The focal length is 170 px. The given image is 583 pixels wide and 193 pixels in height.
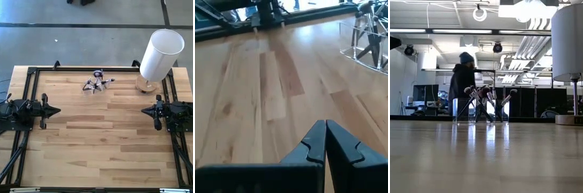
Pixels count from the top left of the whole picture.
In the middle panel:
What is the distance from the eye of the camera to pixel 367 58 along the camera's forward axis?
39.8cm

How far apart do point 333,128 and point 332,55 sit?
0.381 m

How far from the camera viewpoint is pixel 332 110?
291 millimetres

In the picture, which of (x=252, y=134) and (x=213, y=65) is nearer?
(x=252, y=134)

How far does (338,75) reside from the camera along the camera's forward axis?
365 millimetres

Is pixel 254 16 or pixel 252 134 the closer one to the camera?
pixel 252 134

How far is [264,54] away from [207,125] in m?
0.260

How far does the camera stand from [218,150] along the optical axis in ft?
0.892

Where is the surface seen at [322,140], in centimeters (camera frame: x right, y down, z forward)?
(1.4, 1.9, 7.5)

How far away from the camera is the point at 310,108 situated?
306 mm

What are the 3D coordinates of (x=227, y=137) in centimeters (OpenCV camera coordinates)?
(-10.1, 6.5, 29.0)

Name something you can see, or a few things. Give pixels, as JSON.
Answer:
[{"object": "clear holder", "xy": [378, 52]}]

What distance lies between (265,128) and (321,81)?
0.152 m

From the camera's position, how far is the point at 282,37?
59.0 centimetres

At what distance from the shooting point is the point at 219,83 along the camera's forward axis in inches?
16.57

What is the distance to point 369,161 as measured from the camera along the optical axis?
0.056 metres

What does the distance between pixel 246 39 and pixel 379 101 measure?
49.7cm
